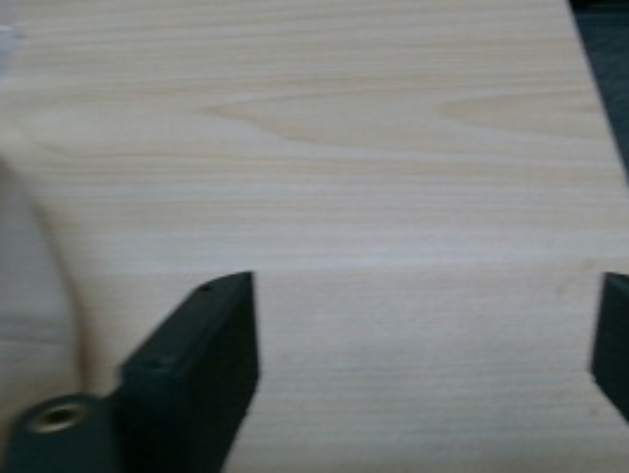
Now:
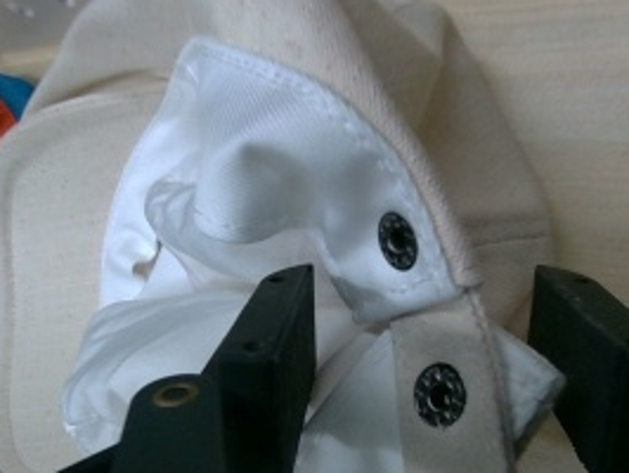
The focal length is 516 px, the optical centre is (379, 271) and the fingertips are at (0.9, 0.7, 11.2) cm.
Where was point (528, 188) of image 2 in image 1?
[56, 301]
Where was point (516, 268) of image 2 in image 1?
[4, 367]
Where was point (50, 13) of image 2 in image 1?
out of view
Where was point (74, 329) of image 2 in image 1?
out of view
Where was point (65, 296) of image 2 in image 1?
out of view
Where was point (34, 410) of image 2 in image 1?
out of view
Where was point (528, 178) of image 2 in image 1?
[61, 294]
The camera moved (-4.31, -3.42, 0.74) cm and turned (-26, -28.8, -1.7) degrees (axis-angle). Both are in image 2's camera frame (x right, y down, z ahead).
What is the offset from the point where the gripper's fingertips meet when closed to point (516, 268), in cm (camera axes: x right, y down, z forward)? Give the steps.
Same point in image 1: (4, 367)
Lens distortion: small
Without the rotation = (4, 367) rotated by (26, 28.8, 1.7) degrees = (314, 122)
Parallax in x = 314 - 516 = -202 px
Pixels from centre = 314 - 379 = -65 px
Depth = (focal length × move right - pixels from centre × move ahead) / parallax = (516 × (-4.31) - (-65) × 0.74) / (-202) = (-2223.96 - (-48.1)) / (-202) = -2175.86 / (-202) = 10.8 cm
Right of the camera = (x - centre x) × depth / focal length = (516 - 379) × 10.8 / 516 = 2.9 cm
Down from the camera = (y - centre y) × depth / focal length = (268 - 271) × 10.8 / 516 = -0.1 cm
Offset = (right, down, depth) - fingertips = (2.9, -0.1, 10.8) - (0.9, 0.7, 11.2) = (2.0, -0.8, -0.4) cm
Between the fingers? yes
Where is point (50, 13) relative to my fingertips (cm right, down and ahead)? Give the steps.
Same point in image 1: out of view, so can't triangulate
Depth by eye ≈ 25.0 cm
Right of the camera ≈ -16.1 cm
Down from the camera ≈ -12.7 cm
Offset = (right, down, depth) - fingertips = (-16.1, -12.7, 25.0) - (0.9, 0.7, 11.2) = (-17.0, -13.4, 13.8) cm
Between the fingers? no
